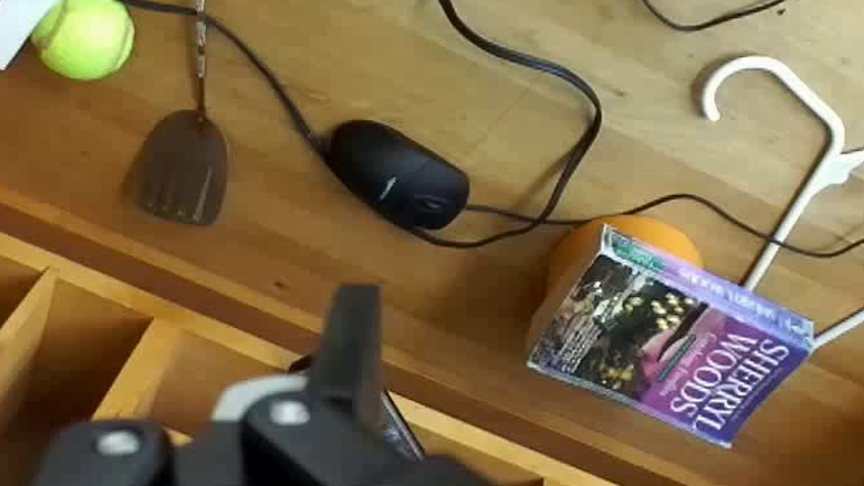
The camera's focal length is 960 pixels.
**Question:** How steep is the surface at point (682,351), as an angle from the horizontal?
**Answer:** about 5°

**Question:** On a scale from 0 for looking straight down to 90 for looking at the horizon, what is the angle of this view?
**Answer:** about 37°

